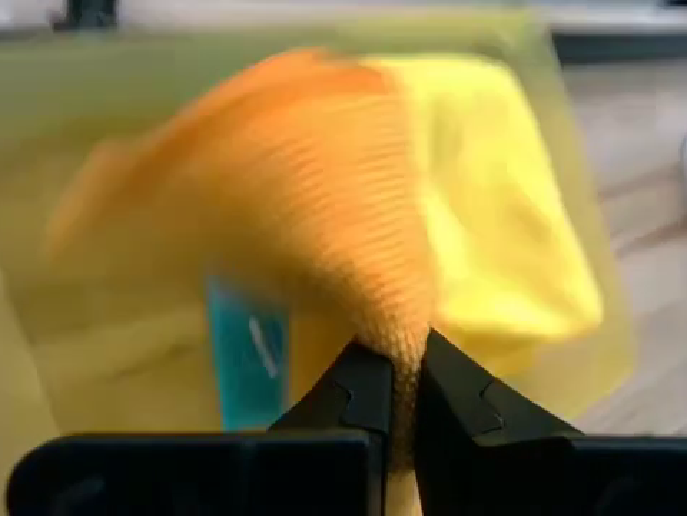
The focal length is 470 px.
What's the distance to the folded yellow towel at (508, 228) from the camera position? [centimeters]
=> 21.3
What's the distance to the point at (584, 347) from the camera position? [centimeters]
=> 30.4
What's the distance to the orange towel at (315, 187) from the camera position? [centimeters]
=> 8.9
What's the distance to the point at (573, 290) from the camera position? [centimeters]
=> 21.2
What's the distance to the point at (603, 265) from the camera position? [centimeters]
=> 31.8
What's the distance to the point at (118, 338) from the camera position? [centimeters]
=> 19.3
